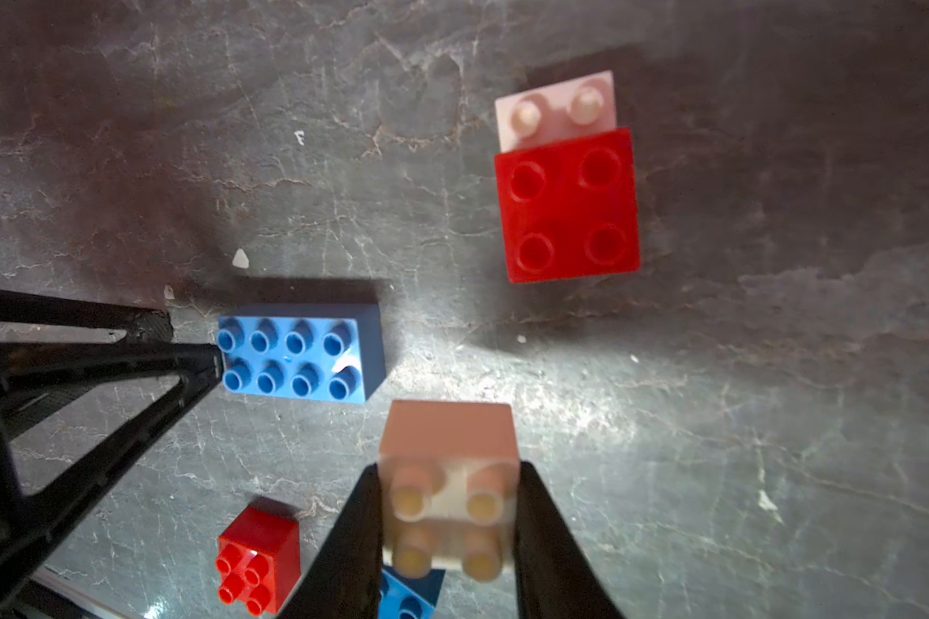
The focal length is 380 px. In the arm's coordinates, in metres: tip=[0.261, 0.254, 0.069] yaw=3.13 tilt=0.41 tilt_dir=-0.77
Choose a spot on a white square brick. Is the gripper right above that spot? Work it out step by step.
White square brick: at (449, 529)
Where the gripper would land: (441, 491)
Error right in the image ≈ 0.004 m
Error up in the image ≈ -0.002 m
Image right, in the arm's axes = (cos(yaw), sin(yaw)) = (cos(3.13), sin(3.13)) = (-1.000, 0.012)
Image up, in the arm's axes = (-sin(yaw), cos(yaw)) = (-0.012, -1.000)
Move = error right * image right + error up * image up = 0.004 * (-1.000, 0.012) + (-0.002) * (-0.012, -1.000) = (-0.004, 0.002) m
Target = tip + move = (0.261, 0.254) + (-0.004, 0.002) = (0.257, 0.256) m
Distance to move = sqrt((-0.004)^2 + 0.002^2) = 0.004 m
Lined up (within 0.02 m)? 0.004 < 0.02, so yes
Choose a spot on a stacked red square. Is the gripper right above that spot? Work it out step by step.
Stacked red square: at (568, 205)
Where the gripper would land: (441, 491)
Error right in the image ≈ 0.026 m
Error up in the image ≈ 0.065 m
Image right, in the arm's axes = (cos(yaw), sin(yaw)) = (cos(3.13), sin(3.13)) = (-1.000, 0.012)
Image up, in the arm's axes = (-sin(yaw), cos(yaw)) = (-0.012, -1.000)
Move = error right * image right + error up * image up = 0.026 * (-1.000, 0.012) + 0.065 * (-0.012, -1.000) = (-0.027, -0.065) m
Target = tip + move = (0.261, 0.254) + (-0.027, -0.065) = (0.234, 0.189) m
Distance to move = sqrt((-0.027)^2 + (-0.065)^2) = 0.070 m
Lined up (within 0.02 m)? 0.070 >= 0.02, so no
